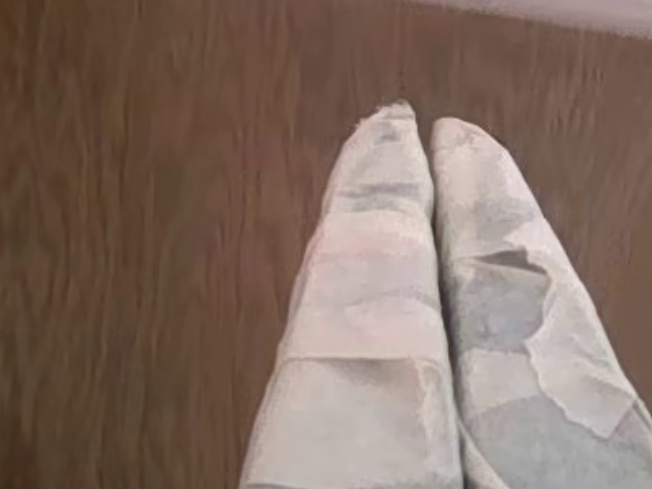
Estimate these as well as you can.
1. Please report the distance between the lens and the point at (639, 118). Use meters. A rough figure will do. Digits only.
0.70
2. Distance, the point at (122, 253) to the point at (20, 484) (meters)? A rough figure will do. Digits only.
0.15
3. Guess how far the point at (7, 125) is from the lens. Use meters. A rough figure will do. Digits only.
0.67
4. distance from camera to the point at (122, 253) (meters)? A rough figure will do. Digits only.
0.66
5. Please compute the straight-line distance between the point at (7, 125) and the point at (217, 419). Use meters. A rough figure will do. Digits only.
0.23
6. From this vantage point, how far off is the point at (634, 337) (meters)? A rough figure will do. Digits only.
0.68
